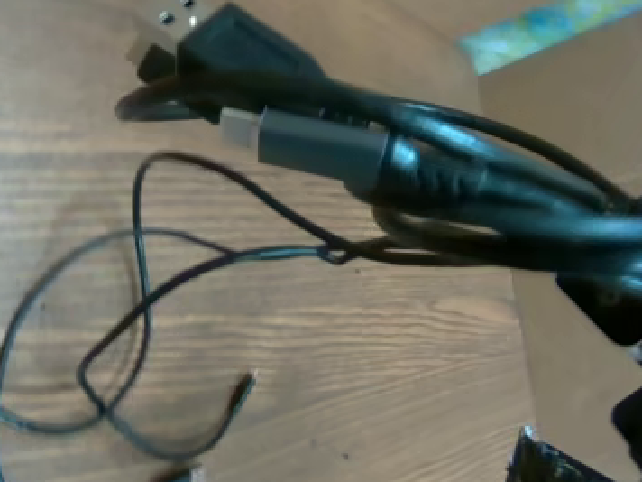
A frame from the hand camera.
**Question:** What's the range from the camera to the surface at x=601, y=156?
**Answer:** Its depth is about 0.831 m.

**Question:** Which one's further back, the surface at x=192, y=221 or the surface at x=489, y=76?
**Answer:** The surface at x=489, y=76 is the farther one.

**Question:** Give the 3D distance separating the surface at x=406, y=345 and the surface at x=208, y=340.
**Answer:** Roughly 0.273 m in a straight line.

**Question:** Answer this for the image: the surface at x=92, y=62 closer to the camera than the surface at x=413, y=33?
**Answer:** Yes

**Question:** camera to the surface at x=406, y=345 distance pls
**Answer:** Close to 0.619 m.

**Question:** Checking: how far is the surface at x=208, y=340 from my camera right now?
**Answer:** 0.406 m from the camera.

